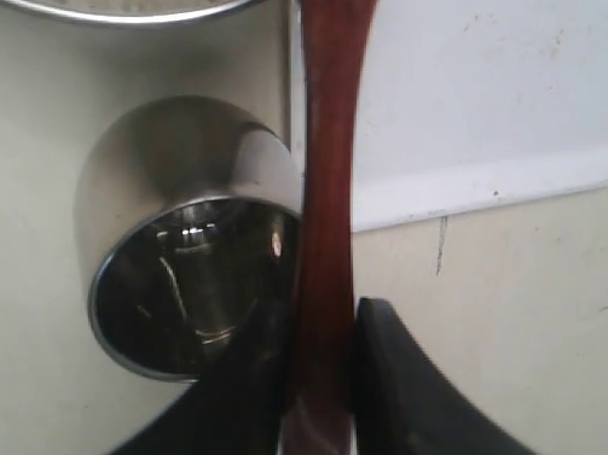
> Does the surface at x=289, y=114 fall at a range of less than 50 centimeters from the camera? (yes/no)
yes
> Find the depth of the surface at x=412, y=211.
about 26.3 centimeters
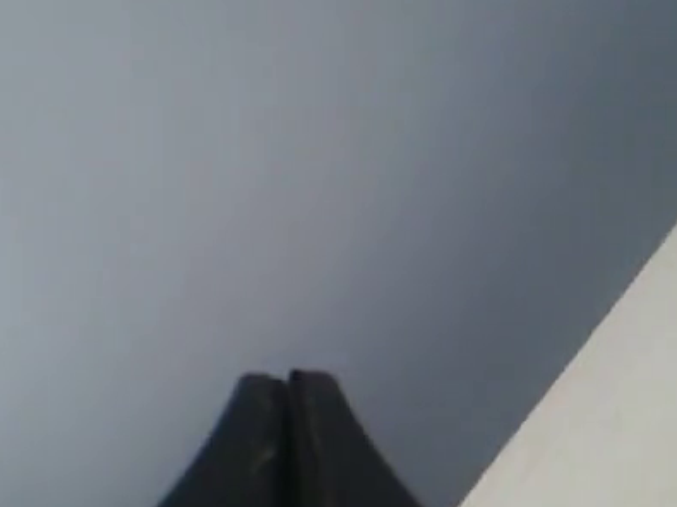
> Does the surface at x=657, y=84 fall at a range of less than 200 centimeters from the camera? (yes/no)
yes
> Find the depth of the surface at x=561, y=98.
about 89.7 centimeters
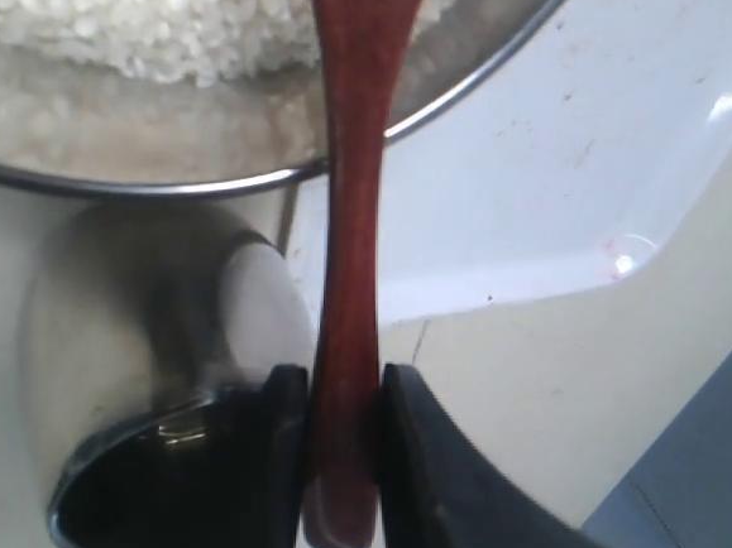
> Does the surface at x=628, y=455 fall at a range of less than 30 centimeters from the camera? (yes/no)
no
> Find the depth of the surface at x=685, y=297.
about 36.7 centimeters
